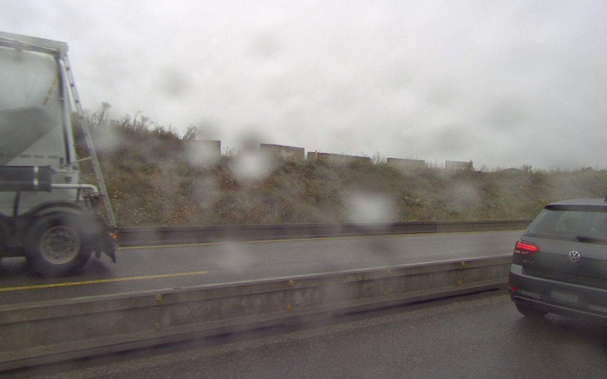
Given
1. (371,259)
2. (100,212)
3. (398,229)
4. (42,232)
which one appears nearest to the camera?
(42,232)

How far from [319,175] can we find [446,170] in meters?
11.1

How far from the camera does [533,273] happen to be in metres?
4.41

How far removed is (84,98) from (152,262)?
3023mm

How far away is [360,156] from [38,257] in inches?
924

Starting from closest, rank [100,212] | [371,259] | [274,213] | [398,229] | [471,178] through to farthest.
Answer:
[100,212], [371,259], [398,229], [274,213], [471,178]

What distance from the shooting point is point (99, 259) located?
749 centimetres

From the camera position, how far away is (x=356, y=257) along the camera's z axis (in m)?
9.70

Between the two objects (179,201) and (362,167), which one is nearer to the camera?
(179,201)

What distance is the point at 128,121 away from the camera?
25.7ft

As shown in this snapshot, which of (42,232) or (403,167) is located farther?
(403,167)

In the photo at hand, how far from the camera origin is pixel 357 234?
1469 centimetres

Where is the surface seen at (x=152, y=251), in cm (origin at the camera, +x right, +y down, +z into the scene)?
(-278, 110, 791)

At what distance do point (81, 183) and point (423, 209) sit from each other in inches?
707

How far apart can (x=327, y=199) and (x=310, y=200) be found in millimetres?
2227

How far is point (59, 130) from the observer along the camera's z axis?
6971 mm

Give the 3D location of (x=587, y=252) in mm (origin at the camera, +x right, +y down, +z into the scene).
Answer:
(2545, 543, 4189)

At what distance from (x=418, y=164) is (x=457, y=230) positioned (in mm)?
12835

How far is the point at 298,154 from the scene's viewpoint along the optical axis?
93.6 ft

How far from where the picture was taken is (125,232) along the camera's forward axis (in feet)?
25.2

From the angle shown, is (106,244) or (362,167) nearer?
(106,244)

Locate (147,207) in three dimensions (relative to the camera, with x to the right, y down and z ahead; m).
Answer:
(-2.85, 0.31, 7.89)

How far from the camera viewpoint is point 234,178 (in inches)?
788
